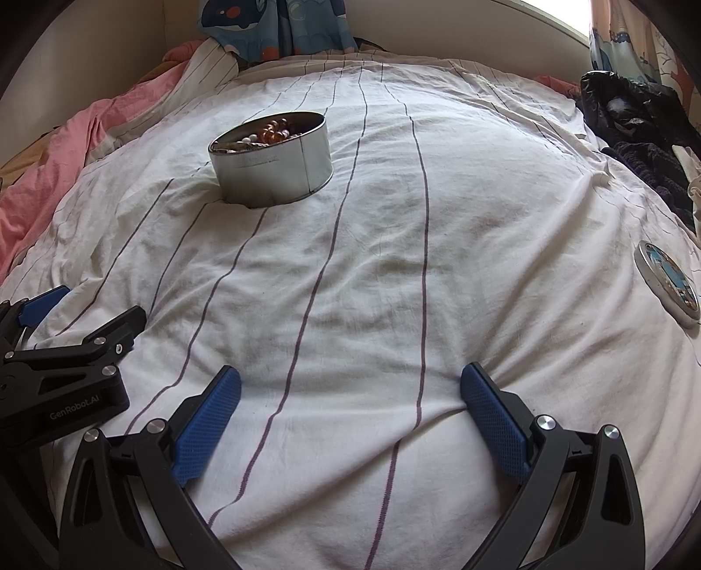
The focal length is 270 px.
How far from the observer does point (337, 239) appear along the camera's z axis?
15.1 cm

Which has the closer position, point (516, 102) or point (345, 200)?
point (345, 200)

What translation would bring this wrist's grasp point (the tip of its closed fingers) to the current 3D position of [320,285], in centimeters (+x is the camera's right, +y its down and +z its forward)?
(-1.6, -4.1, 0.4)

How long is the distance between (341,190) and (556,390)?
17.5 cm

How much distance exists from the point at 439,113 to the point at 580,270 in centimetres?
33.1

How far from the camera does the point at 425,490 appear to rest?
0.215 feet

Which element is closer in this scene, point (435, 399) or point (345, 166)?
point (435, 399)

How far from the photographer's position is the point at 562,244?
0.134 m

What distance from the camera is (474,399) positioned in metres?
0.089

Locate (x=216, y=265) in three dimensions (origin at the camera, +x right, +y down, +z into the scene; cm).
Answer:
(-7.8, -1.7, 14.3)

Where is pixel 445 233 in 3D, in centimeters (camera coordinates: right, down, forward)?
(5.4, -3.4, 14.5)

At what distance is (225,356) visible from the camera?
4.44 inches

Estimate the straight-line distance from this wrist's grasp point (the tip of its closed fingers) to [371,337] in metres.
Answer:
0.026

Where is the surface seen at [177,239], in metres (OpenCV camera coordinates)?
(-0.121, -0.038, 0.158)

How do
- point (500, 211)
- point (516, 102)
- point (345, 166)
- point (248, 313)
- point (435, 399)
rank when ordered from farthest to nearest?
point (516, 102) → point (345, 166) → point (500, 211) → point (248, 313) → point (435, 399)

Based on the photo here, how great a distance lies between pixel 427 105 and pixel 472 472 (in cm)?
44.6

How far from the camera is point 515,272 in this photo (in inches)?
4.96

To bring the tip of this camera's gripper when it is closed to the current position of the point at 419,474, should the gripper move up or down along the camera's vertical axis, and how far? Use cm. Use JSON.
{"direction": "down", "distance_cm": 2.1}

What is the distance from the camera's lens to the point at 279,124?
20.1 centimetres

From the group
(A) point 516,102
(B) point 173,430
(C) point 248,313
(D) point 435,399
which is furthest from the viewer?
(A) point 516,102

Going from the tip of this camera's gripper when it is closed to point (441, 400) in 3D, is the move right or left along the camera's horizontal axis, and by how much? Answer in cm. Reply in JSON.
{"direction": "right", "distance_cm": 3.4}

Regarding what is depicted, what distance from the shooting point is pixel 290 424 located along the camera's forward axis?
0.283 feet

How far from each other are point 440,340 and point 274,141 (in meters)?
0.178

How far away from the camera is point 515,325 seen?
0.109m

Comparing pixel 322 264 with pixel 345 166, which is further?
pixel 345 166

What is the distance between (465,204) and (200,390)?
18.1cm
